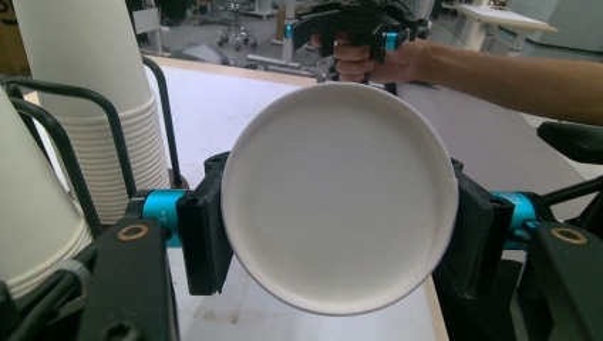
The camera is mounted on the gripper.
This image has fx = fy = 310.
Q1. How far into the scene is point (479, 196), counting from the camera?
1) 116 millimeters
2) 180 millimeters
3) 75 millimeters
A1. 3)

Q2. Which has the lower depth value, point (263, 130) or point (148, 16)?
1) point (148, 16)
2) point (263, 130)
A2. 2)

Q3. How far does the camera sit from point (452, 317)?
1) 357 millimeters
2) 241 millimeters
3) 162 millimeters
A3. 1)

Q4. Please tell me the depth of point (242, 46) as seen from the camera.
1) 3141 millimeters
2) 4925 millimeters
A4. 1)

